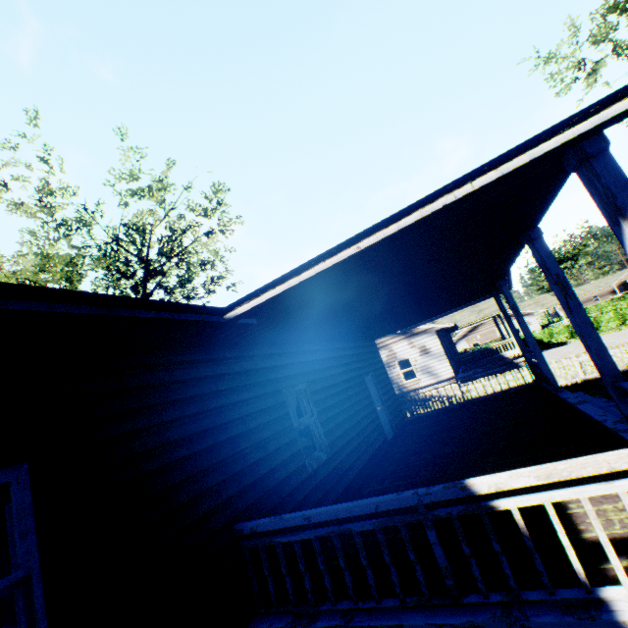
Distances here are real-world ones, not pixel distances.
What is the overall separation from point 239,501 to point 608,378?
17.5 ft

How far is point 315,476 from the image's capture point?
593 centimetres

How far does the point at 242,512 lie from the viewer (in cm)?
420

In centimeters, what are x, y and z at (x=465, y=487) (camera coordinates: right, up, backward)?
(139, -159, -288)

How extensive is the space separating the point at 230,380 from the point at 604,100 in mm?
5048

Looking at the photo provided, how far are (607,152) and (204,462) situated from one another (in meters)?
5.17

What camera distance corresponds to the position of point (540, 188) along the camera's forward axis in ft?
11.0

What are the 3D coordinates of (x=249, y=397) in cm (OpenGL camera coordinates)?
(-107, -140, -524)

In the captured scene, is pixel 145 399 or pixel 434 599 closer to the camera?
pixel 434 599

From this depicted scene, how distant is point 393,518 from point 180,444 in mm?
2564

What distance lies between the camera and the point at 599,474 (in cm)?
427

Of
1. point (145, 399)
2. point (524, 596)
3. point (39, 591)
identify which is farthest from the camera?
point (145, 399)

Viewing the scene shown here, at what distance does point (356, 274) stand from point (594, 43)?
27.3m

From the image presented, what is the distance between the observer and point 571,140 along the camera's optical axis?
2281 millimetres

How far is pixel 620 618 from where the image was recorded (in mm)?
2266

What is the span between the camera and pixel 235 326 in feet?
12.6

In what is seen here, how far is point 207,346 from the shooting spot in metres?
4.87

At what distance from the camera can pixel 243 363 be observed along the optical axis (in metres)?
5.47

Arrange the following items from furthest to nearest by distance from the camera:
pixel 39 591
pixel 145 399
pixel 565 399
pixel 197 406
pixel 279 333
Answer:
pixel 565 399, pixel 279 333, pixel 197 406, pixel 145 399, pixel 39 591

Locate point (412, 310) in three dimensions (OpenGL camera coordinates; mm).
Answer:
(2800, 97, -8914)

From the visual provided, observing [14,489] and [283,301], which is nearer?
[14,489]

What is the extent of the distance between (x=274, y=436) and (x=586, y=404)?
6.80 m

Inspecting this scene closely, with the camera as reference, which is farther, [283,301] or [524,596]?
[283,301]
